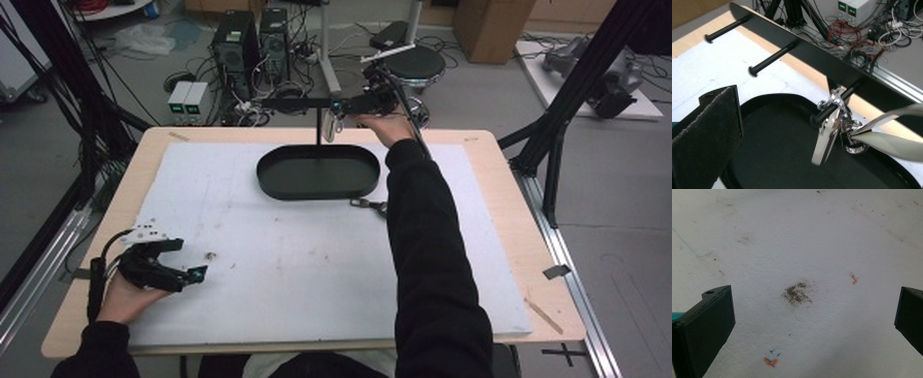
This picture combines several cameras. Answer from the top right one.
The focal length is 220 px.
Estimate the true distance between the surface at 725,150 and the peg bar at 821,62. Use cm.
roughly 10.1 centimetres

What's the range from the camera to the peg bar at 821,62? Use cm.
About 16.4 centimetres from the camera.

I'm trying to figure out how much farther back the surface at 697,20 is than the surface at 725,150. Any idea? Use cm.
The surface at 697,20 is 170.1 centimetres farther back.

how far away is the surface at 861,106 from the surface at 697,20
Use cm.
The distance is about 177.1 centimetres.

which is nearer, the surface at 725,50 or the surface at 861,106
The surface at 861,106 is the nearer one.

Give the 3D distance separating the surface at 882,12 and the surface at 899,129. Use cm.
Around 132.3 centimetres.

